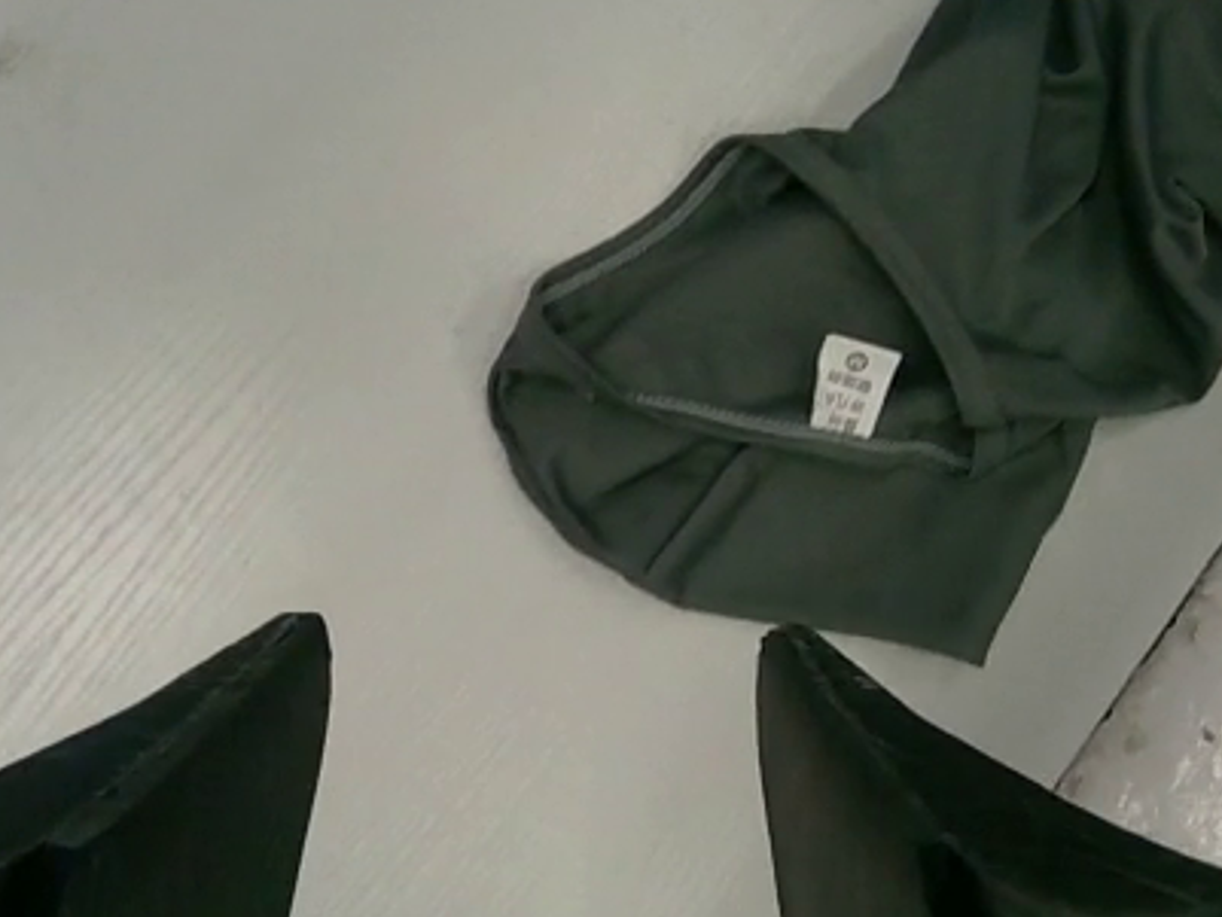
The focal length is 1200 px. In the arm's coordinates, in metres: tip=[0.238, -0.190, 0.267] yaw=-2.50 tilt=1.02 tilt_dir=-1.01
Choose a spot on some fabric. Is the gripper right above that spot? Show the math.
Fabric: pixel (1110, 123)
Going straight down, the gripper lands at: (474, 656)
Error right in the picture: about 0.215 m
Error up in the picture: about 0.183 m
Picture right, in the arm's axes = (cos(yaw), sin(yaw)) = (cos(-2.50), sin(-2.50)) = (-0.801, -0.598)
Picture up, in the arm's axes = (-sin(yaw), cos(yaw)) = (0.598, -0.801)
Move = error right * picture right + error up * picture up = 0.215 * (-0.801, -0.598) + 0.183 * (0.598, -0.801) = (-0.063, -0.275) m
Target = tip + move = (0.238, -0.190) + (-0.063, -0.275) = (0.175, -0.465) m
Distance to move = sqrt((-0.063)^2 + (-0.275)^2) = 0.282 m
Lined up (within 0.02 m)? 0.282 >= 0.02, so no
